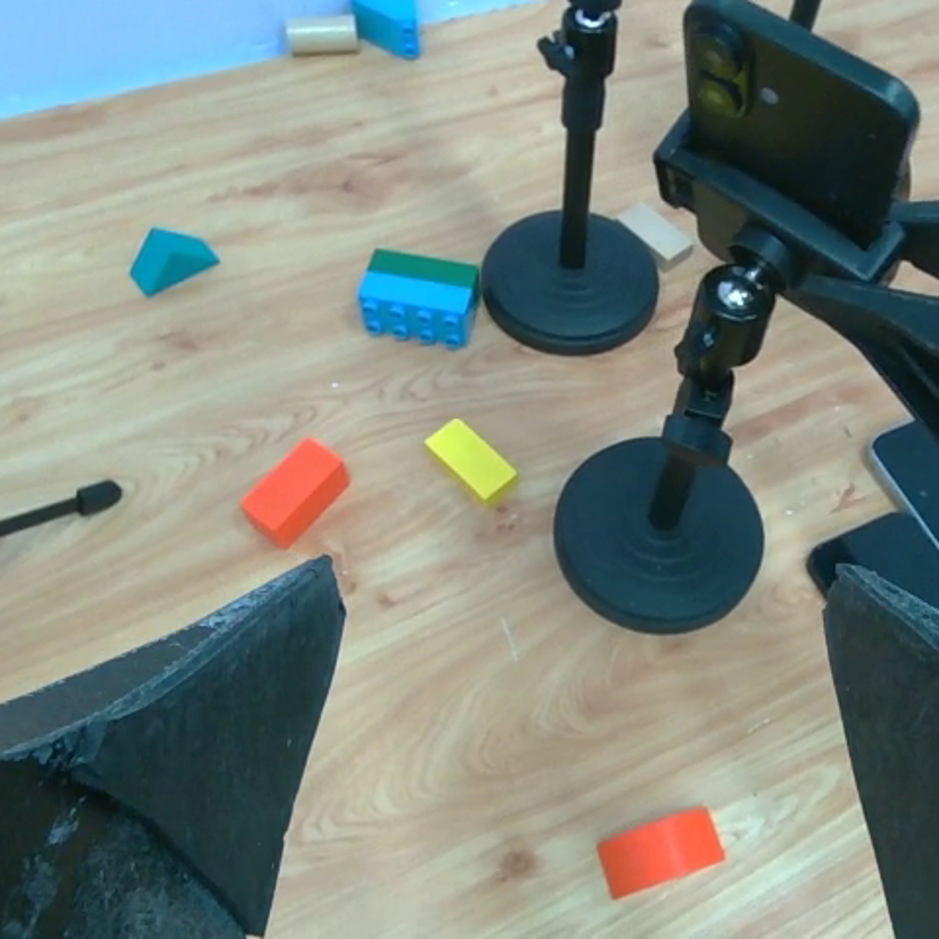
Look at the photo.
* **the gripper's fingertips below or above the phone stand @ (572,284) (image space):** below
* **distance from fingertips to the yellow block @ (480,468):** 31.3 centimetres
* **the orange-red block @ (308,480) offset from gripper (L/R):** 14.4 centimetres to the left
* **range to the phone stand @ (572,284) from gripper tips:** 39.5 centimetres
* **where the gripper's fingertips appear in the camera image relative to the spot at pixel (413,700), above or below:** above
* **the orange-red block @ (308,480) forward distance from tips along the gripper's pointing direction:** 19.0 centimetres
